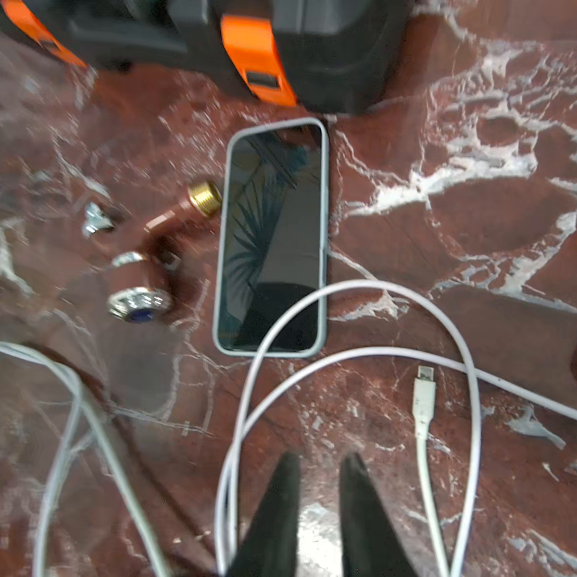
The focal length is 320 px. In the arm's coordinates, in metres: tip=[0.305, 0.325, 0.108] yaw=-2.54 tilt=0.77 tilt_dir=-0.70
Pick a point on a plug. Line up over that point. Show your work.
Plug: pixel (423, 387)
Going straight down, the gripper lands at: (361, 425)
Gap right in the picture ≈ 0.036 m
Gap up in the picture ≈ 0.020 m
Picture right, in the arm's axes = (cos(yaw), sin(yaw)) = (cos(-2.54), sin(-2.54)) = (-0.824, -0.566)
Picture up, in the arm's axes = (-sin(yaw), cos(yaw)) = (0.566, -0.824)
Move = gap right * picture right + gap up * picture up = 0.036 * (-0.824, -0.566) + 0.020 * (0.566, -0.824) = (-0.018, -0.037) m
New position = tip + move = (0.305, 0.325) + (-0.018, -0.037) = (0.287, 0.288) m
Distance to move = sqrt((-0.018)^2 + (-0.037)^2) = 0.041 m
Lined up to begin with (within 0.02 m)? 0.041 >= 0.02, so no
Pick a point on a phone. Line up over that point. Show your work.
Phone: pixel (276, 187)
Going straight down, the gripper lands at: (361, 425)
Gap right in the picture ≈ -0.052 m
Gap up in the picture ≈ 0.143 m
Picture right, in the arm's axes = (cos(yaw), sin(yaw)) = (cos(-2.54), sin(-2.54)) = (-0.824, -0.566)
Picture up, in the arm's axes = (-sin(yaw), cos(yaw)) = (0.566, -0.824)
Move = gap right * picture right + gap up * picture up = -0.052 * (-0.824, -0.566) + 0.143 * (0.566, -0.824) = (0.124, -0.088) m
New position = tip + move = (0.305, 0.325) + (0.124, -0.088) = (0.429, 0.237) m
Distance to move = sqrt(0.124^2 + (-0.088)^2) = 0.152 m
Lined up to begin with (within 0.02 m)? 0.152 >= 0.02, so no
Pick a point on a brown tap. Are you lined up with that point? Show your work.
Brown tap: pixel (138, 279)
Going straight down, the gripper lands at: (361, 425)
Gap right in the picture ≈ -0.136 m
Gap up in the picture ≈ 0.080 m
Picture right, in the arm's axes = (cos(yaw), sin(yaw)) = (cos(-2.54), sin(-2.54)) = (-0.824, -0.566)
Picture up, in the arm's axes = (-sin(yaw), cos(yaw)) = (0.566, -0.824)
Move = gap right * picture right + gap up * picture up = -0.136 * (-0.824, -0.566) + 0.080 * (0.566, -0.824) = (0.157, 0.011) m
New position = tip + move = (0.305, 0.325) + (0.157, 0.011) = (0.462, 0.336) m
Distance to move = sqrt(0.157^2 + 0.011^2) = 0.157 m
Lined up (within 0.02 m)? 0.157 >= 0.02, so no
